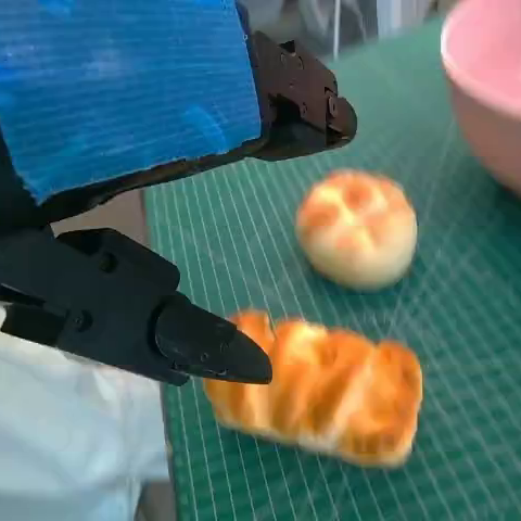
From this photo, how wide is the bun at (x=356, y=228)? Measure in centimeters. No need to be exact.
roughly 7 cm
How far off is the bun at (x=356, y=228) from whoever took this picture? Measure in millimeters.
I'd say 250 mm.
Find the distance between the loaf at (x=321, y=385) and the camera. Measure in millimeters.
The loaf at (x=321, y=385) sits about 186 mm away.
